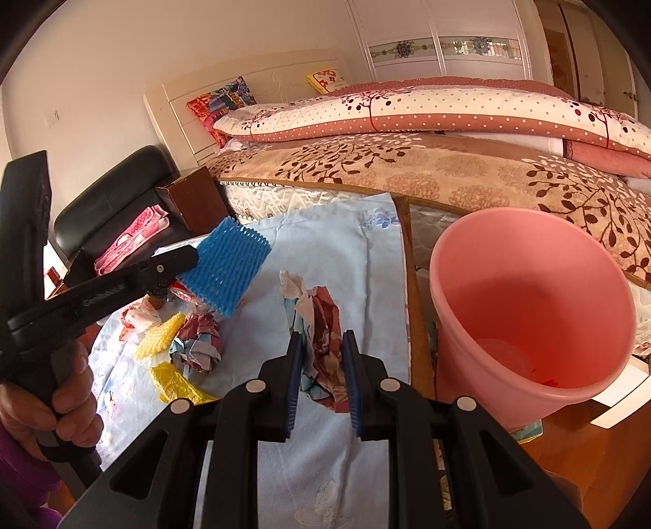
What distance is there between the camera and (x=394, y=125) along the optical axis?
551 mm

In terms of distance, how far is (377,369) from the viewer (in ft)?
0.300

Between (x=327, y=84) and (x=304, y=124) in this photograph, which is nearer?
(x=304, y=124)

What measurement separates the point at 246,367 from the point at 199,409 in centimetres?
15.4

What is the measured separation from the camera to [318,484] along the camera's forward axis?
0.123 m

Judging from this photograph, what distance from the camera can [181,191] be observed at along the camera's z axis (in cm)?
78.7

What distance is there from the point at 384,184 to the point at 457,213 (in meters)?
0.143

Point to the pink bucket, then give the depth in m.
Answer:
[528,293], 0.255 m

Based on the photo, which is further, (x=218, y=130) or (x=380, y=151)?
(x=218, y=130)

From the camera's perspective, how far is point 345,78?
5.560 feet

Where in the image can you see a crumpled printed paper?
(321, 313)

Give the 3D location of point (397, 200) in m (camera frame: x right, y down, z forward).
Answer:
(0.107, -0.110, 0.340)

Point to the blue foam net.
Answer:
(226, 268)

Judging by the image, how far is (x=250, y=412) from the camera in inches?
2.59

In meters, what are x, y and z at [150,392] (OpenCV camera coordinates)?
(-0.195, 0.130, 0.210)

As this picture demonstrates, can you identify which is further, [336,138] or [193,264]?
[336,138]

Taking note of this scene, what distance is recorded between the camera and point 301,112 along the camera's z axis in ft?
2.467

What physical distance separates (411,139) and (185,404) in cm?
63.2

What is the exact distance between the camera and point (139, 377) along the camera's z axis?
229 mm

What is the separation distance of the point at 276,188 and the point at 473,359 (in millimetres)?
676
